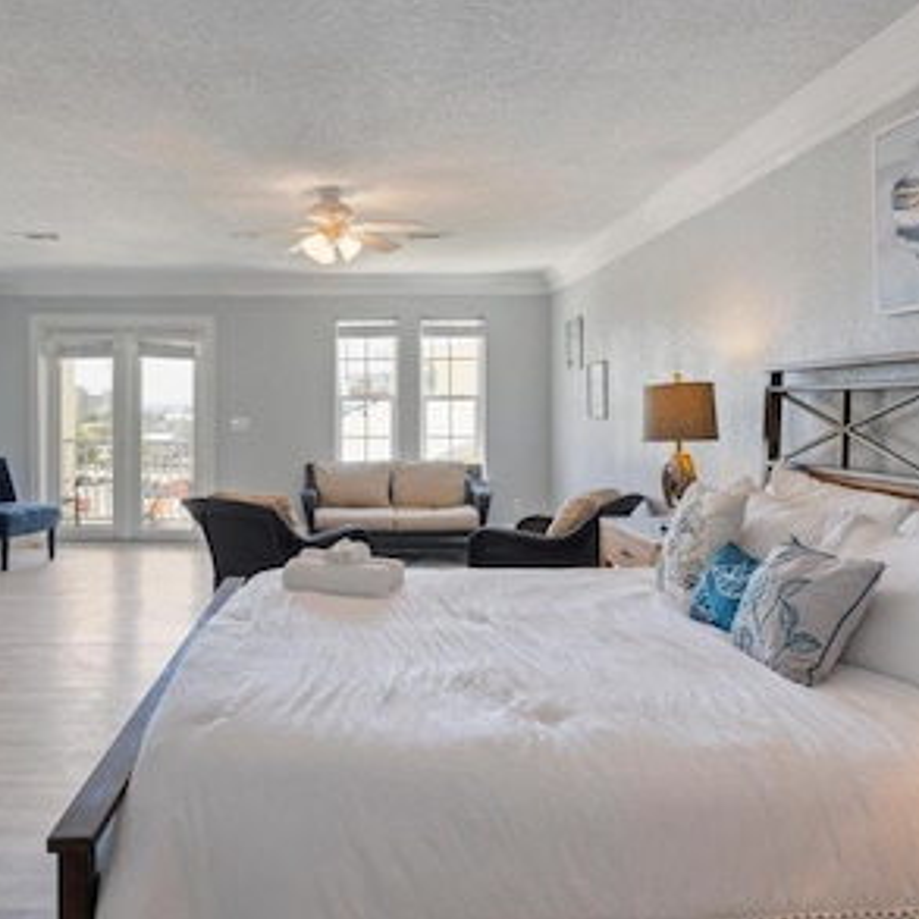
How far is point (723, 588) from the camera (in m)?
2.55
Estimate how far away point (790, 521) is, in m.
2.73
